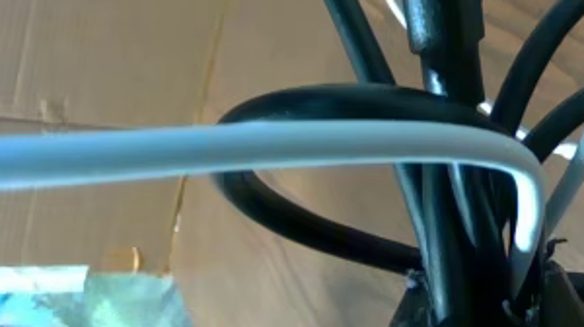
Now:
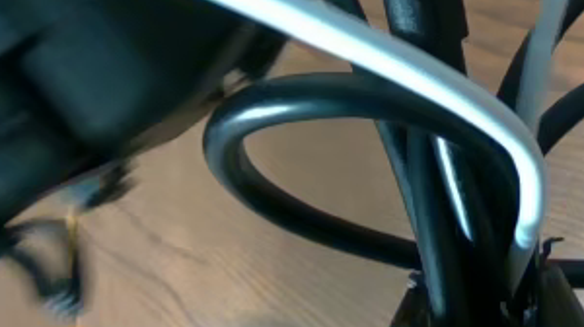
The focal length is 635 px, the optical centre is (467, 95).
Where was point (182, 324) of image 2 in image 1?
[277, 262]
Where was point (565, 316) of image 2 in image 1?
on the gripper
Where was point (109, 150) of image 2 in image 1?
moved
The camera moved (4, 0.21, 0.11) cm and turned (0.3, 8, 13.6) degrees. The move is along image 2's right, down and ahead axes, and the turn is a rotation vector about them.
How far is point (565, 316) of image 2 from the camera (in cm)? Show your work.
In image 1: it moves with the camera, so can't triangulate
Depth ≈ 6.9 cm
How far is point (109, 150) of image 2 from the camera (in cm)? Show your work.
In image 1: it moved, so can't triangulate
Depth ≈ 10.1 cm
